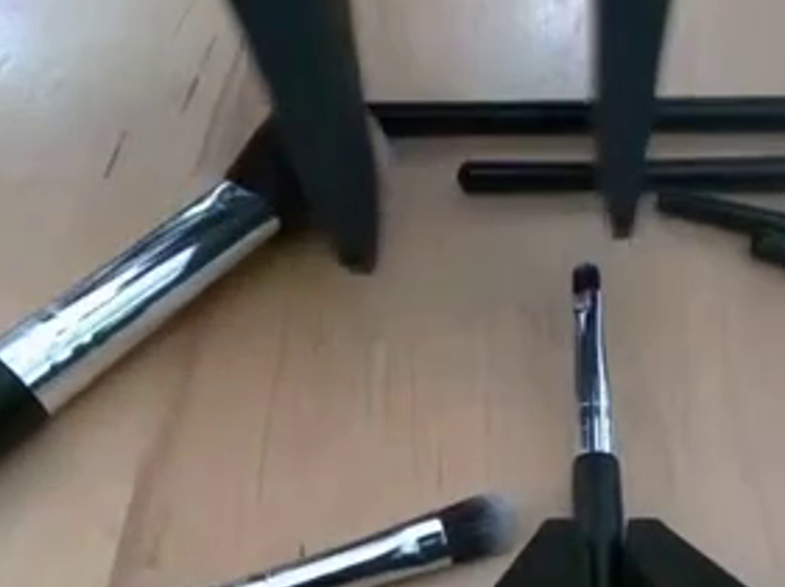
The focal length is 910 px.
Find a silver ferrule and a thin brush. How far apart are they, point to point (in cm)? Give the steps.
Silver ferrule: pixel (79, 334), depth ≈ 12.9 cm
Thin brush: pixel (451, 538), depth ≈ 11.4 cm
Difference across the image ≈ 6.1 cm
Depth difference = 12.9 − 11.4 = 1.5 cm
Total distance = √(difference across the image² + depth difference²) = √(6.1² + 1.5²) = 6.3 cm
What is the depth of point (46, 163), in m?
0.16
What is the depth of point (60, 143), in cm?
16.7
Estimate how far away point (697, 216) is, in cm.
15.4
